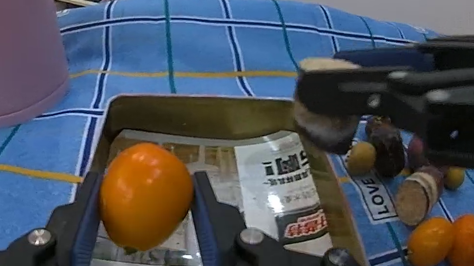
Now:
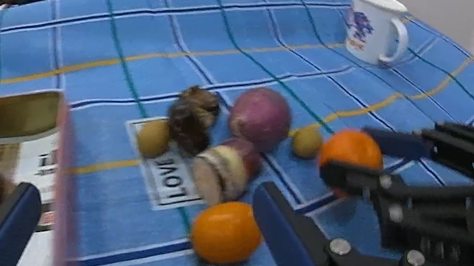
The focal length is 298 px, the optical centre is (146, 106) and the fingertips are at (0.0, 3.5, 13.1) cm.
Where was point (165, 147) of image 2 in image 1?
[370, 168]
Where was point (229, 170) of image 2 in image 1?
[432, 194]
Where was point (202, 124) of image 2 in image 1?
[402, 151]
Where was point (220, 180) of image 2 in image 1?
[427, 202]
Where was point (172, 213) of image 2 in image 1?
[383, 227]
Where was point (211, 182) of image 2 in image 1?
[418, 202]
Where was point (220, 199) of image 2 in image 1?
[423, 218]
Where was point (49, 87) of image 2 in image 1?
[238, 89]
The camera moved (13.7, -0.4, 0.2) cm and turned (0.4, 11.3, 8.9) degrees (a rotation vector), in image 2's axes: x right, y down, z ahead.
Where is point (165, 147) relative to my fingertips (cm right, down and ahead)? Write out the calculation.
In image 1: (370, 168)
Lens distortion: too large to triangulate
Depth ≈ 22.3 cm
Right of the camera = (x − centre x) × depth / focal length = (165 − 146) × 22.3 / 298 = 1.4 cm
Down from the camera = (y − centre y) × depth / focal length = (147 − 106) × 22.3 / 298 = 3.1 cm
Offset = (right, down, depth) − fingertips = (1.4, 3.1, 22.3) − (0.0, 3.5, 13.1) = (1.4, -0.4, 9.2) cm
Between the fingers? no
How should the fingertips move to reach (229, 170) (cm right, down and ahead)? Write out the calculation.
In image 1: (432, 194)
Lens distortion: too large to triangulate
Depth ≈ 17.0 cm
Right of the camera ≈ 5.0 cm
Down from the camera ≈ 3.9 cm
Offset = (right, down, depth) − fingertips = (5.0, 3.9, 17.0) − (0.0, 3.5, 13.1) = (5.0, 0.4, 3.9) cm
Between the fingers? no
